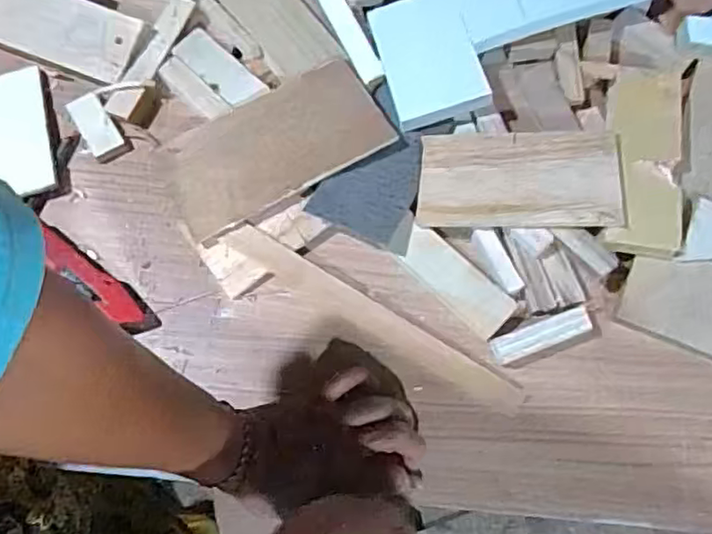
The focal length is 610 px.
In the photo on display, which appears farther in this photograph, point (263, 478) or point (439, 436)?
point (439, 436)

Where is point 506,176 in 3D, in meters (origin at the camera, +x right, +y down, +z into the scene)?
(0.112, -0.068, 0.454)

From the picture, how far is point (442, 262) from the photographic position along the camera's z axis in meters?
0.46

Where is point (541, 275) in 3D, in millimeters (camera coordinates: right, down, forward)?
(137, 6, 451)

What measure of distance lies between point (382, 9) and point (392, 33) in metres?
0.02

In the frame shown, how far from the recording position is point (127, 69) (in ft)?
1.67

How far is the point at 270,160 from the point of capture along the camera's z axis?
1.545ft

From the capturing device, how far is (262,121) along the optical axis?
483 millimetres

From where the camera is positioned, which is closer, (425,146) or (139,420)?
(139,420)

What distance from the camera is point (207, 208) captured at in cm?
46.9

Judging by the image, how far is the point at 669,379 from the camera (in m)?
0.44

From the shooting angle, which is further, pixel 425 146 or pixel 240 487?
pixel 425 146

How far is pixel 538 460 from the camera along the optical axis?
1.381 ft

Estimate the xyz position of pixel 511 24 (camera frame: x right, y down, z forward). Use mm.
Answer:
(125, -195, 491)

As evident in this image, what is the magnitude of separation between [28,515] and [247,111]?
1.063 ft

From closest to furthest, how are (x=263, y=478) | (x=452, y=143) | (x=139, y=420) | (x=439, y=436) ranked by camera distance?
1. (x=139, y=420)
2. (x=263, y=478)
3. (x=439, y=436)
4. (x=452, y=143)

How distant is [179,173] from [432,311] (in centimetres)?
22.5

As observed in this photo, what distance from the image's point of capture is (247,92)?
0.51 m

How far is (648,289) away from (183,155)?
36.7 centimetres

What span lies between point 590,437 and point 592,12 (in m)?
0.33

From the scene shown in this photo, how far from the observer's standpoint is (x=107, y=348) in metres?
0.26

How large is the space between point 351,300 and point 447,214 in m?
0.10

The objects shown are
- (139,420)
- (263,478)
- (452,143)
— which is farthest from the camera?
(452,143)
